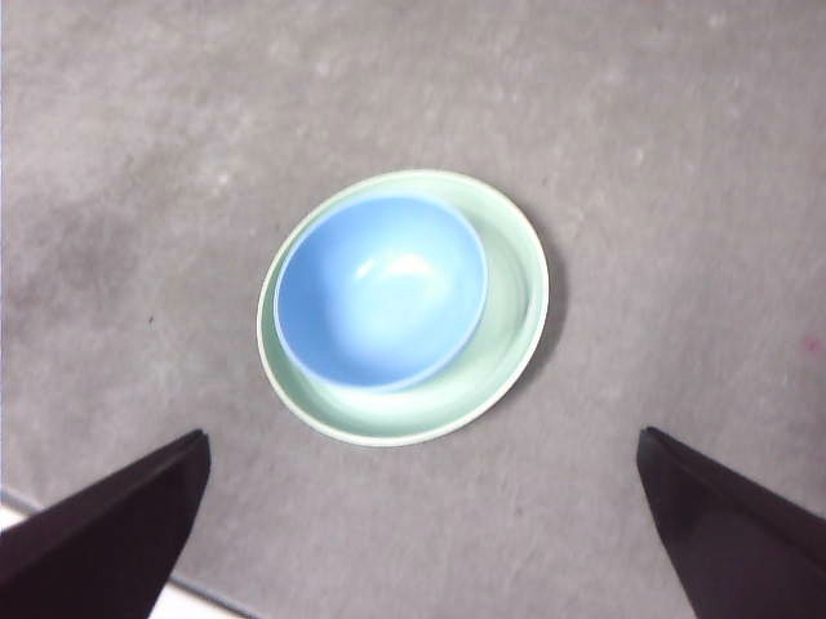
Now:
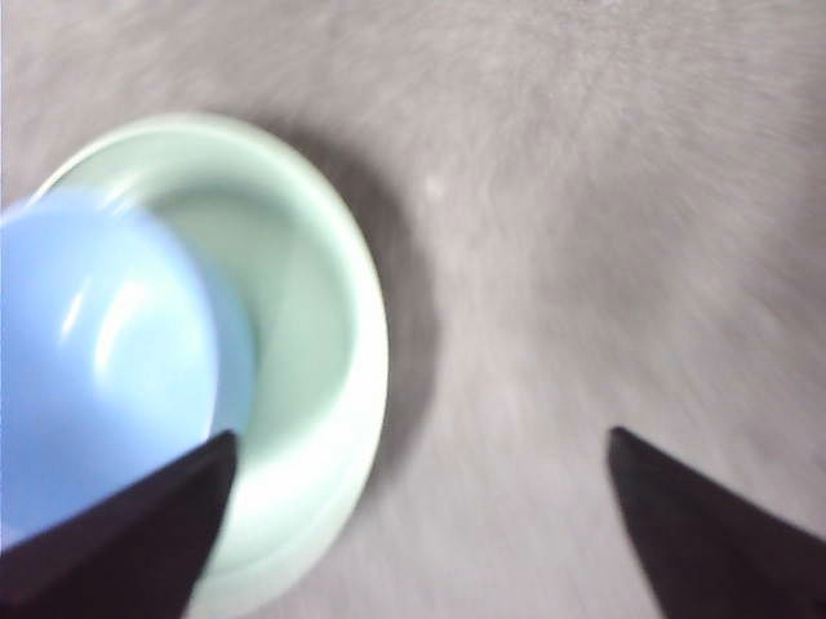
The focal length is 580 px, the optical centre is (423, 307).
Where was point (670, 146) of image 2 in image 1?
[459, 165]
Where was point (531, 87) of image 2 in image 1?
[399, 149]
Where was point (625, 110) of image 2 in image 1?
[440, 154]
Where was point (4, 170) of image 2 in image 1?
[109, 216]
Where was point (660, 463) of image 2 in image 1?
on the gripper
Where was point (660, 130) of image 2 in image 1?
[454, 159]
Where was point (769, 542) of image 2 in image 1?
on the gripper
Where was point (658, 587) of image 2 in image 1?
on the gripper
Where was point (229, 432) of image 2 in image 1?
on the gripper
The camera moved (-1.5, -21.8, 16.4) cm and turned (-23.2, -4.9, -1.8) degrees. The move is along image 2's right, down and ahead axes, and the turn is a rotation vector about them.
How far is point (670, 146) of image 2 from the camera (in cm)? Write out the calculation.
In image 1: (459, 165)
Lens distortion: small
With the camera's turn undone = (459, 165) rotated by (23.2, 4.9, 1.8) degrees = (533, -130)
Parallax in y = -130 − 146 = -276 px
Pixels from centre = -130 − 307 = -437 px
Depth = (focal length × move down − pixels from centre × move ahead) ÷ parallax = (580 × (-21.8) − (-437) × 16.4) ÷ (-276) = (-12644 − (-7166.8)) ÷ (-276) = -5477.2 ÷ (-276) = 19.8 cm
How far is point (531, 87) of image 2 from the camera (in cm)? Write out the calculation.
In image 1: (399, 149)
Lens distortion: small
With the camera's turn undone = (399, 149) rotated by (23.2, 4.9, 1.8) degrees = (460, -154)
Parallax in y = -154 − 87 = -241 px
Pixels from centre = -154 − 307 = -461 px
Depth = (focal length × move down − pixels from centre × move ahead) ÷ parallax = (580 × (-21.8) − (-461) × 16.4) ÷ (-241) = (-12644 − (-7560.4)) ÷ (-241) = -5083.6 ÷ (-241) = 21.1 cm
